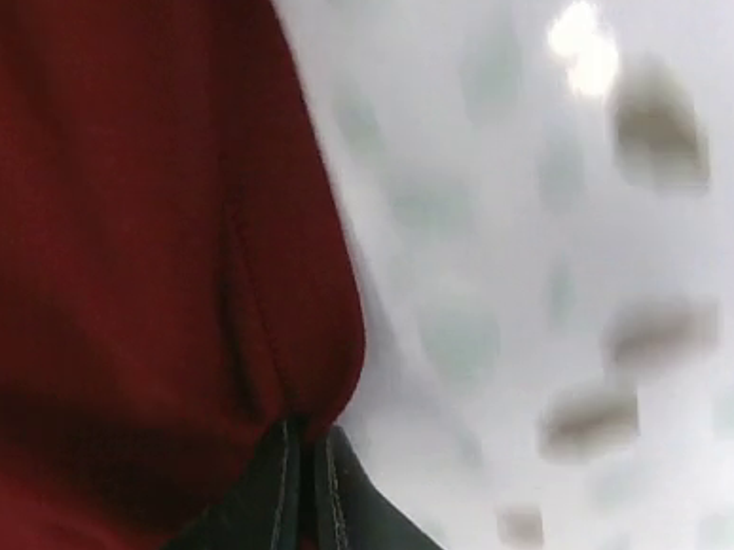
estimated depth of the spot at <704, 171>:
12.5 cm
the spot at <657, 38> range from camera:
11.4 cm
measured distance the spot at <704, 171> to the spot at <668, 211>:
0.8 cm
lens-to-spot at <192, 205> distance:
12.2 cm
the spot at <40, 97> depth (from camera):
11.4 cm
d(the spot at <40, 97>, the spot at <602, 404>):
11.7 cm
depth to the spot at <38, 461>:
14.4 cm
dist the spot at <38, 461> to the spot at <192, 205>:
6.6 cm
